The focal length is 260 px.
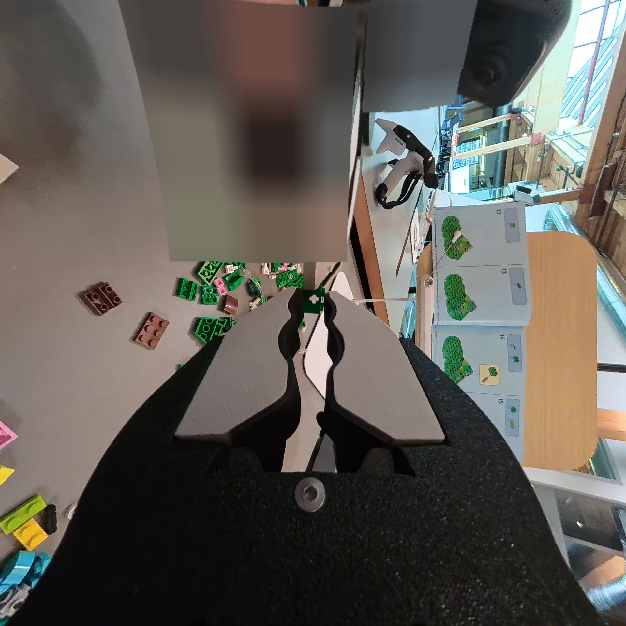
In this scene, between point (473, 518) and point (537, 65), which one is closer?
point (473, 518)

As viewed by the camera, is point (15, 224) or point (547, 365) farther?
point (547, 365)

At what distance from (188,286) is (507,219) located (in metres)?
0.45

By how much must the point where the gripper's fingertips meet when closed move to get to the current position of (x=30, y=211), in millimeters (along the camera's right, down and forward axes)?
(-156, -46, 1)

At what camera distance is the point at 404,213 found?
881 millimetres

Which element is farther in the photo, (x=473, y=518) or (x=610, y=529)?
(x=610, y=529)

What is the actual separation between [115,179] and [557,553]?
25.9cm

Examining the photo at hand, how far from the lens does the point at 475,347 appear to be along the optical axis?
1.289 ft

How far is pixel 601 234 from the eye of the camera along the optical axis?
4.76 metres

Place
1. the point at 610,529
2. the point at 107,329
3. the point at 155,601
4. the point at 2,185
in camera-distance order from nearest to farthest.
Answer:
1. the point at 155,601
2. the point at 2,185
3. the point at 107,329
4. the point at 610,529

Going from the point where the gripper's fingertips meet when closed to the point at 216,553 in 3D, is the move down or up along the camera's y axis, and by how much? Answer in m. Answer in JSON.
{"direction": "down", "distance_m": 0.049}

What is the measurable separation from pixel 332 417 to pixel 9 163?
0.20 metres

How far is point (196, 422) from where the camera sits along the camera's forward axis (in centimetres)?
6.6

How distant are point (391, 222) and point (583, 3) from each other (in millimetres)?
7216

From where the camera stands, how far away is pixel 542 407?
1.231 ft

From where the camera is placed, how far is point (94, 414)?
0.560ft

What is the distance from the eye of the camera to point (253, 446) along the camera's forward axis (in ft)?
0.22

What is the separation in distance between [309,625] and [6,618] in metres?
0.21

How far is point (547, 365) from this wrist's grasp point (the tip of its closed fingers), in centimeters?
41.7

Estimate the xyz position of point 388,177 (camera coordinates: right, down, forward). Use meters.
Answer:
(0.160, -0.287, 0.557)

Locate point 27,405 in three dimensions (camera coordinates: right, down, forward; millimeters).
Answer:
(-157, 51, 144)

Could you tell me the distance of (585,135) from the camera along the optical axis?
4839 mm

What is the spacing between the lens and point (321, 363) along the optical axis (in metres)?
0.44

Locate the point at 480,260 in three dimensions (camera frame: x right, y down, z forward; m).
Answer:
(0.252, -0.079, 0.394)

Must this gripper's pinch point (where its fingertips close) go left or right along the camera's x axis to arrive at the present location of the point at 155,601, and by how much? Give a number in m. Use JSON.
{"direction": "left", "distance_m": 0.023}

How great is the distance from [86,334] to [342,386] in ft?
0.58

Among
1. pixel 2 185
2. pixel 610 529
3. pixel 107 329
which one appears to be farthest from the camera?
pixel 610 529
